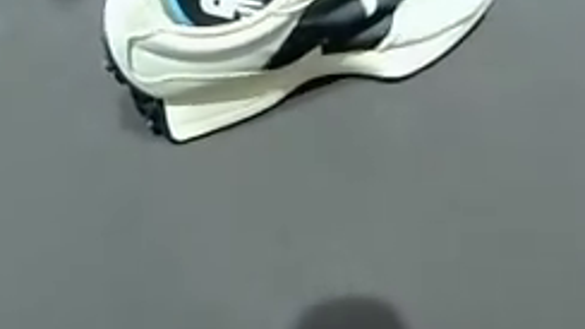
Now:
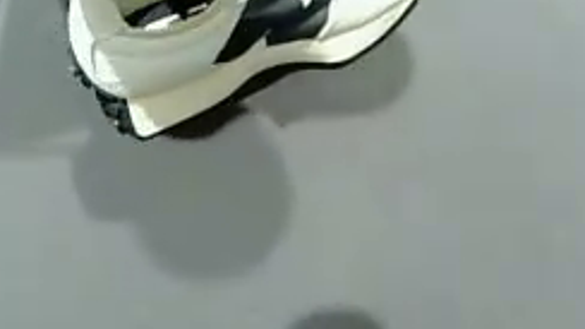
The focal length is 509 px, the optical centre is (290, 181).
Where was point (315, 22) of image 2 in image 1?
[376, 33]
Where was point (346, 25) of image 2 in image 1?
[409, 38]
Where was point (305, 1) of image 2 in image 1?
[369, 9]
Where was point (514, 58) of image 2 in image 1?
[578, 89]
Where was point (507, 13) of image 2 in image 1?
[574, 38]
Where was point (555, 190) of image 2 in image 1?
out of view
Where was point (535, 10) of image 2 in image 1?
out of view
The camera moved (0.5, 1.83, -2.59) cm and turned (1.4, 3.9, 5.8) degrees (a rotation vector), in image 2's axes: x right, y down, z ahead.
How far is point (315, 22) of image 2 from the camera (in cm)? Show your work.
Same point in image 1: (376, 33)
Lens distortion: too large to triangulate
Depth ~ 33.9 cm
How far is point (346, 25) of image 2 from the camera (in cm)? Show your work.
Same point in image 1: (409, 38)
Lens distortion: too large to triangulate
Depth ~ 35.2 cm
